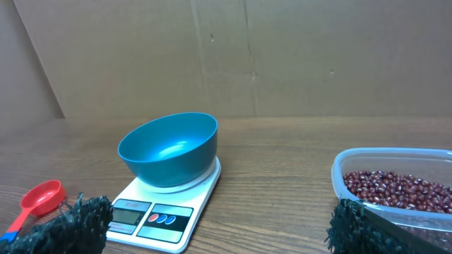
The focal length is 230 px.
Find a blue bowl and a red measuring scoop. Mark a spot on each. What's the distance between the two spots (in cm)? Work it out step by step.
Blue bowl: at (167, 151), depth ~ 45.6 cm
Red measuring scoop: at (43, 198), depth ~ 42.8 cm
Gap in the image plane ~ 24.3 cm
Depth gap = 45.6 - 42.8 = 2.8 cm
Distance = sqrt(gap in the image plane**2 + depth gap**2) = sqrt(24.3**2 + 2.8**2) = 24.5 cm
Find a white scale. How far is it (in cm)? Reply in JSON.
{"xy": [157, 212], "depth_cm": 33.9}
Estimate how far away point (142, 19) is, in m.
0.64
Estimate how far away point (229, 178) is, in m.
0.42
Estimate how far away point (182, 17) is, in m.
0.60
